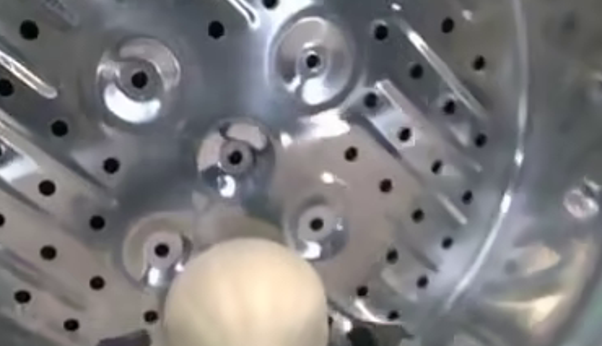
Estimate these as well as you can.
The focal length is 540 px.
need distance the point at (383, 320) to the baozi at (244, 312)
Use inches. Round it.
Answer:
~4 in
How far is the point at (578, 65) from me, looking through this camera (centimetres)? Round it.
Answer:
~24 cm
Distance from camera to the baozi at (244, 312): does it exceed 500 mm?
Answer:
No
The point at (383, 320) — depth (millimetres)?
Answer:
~281 mm
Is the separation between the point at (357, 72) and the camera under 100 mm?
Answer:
No
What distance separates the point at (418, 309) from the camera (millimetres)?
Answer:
~287 mm
